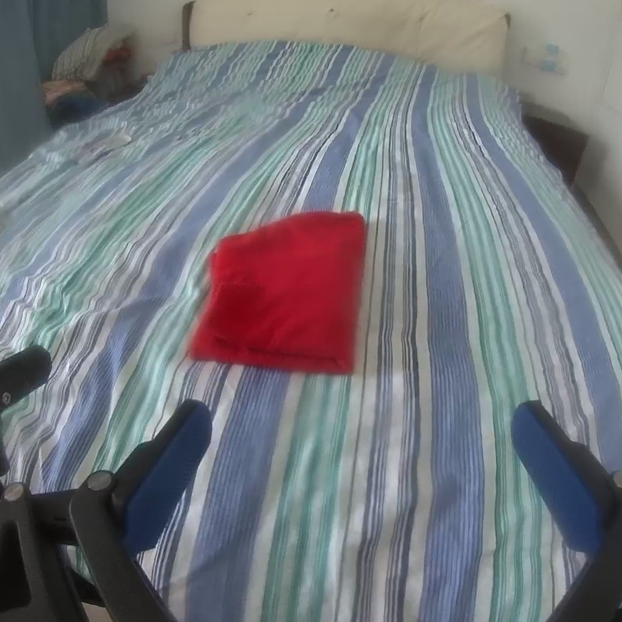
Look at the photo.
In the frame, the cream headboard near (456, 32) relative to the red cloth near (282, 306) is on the right.
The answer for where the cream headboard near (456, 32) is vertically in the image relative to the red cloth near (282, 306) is up.
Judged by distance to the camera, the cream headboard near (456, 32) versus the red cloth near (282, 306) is farther.
